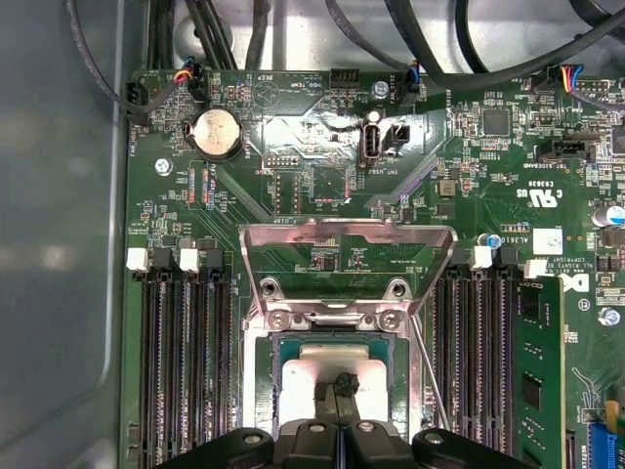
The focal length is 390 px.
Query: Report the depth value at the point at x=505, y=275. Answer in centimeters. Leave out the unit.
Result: 15.8
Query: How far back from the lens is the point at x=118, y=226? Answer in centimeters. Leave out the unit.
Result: 16.4
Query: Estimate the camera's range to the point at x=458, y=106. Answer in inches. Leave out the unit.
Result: 6.8
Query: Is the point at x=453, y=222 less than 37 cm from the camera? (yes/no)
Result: yes
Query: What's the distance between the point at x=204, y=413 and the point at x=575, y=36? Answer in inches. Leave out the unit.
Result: 9.7
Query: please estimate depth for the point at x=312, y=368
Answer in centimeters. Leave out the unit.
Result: 15.9
